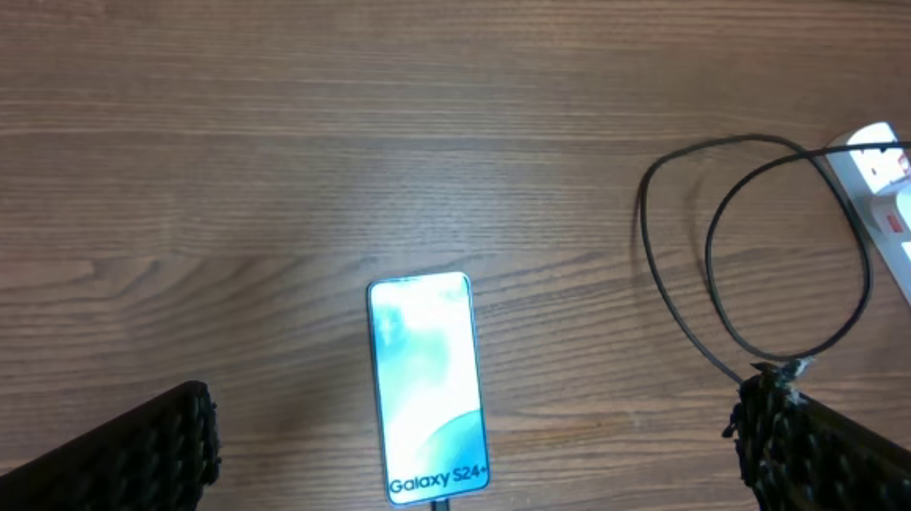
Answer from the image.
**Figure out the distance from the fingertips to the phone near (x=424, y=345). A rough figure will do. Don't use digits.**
twenty-eight centimetres

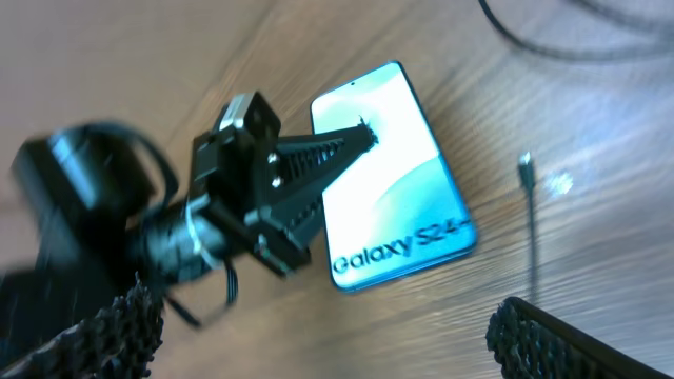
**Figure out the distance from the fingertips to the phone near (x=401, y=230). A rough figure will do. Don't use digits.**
nine centimetres

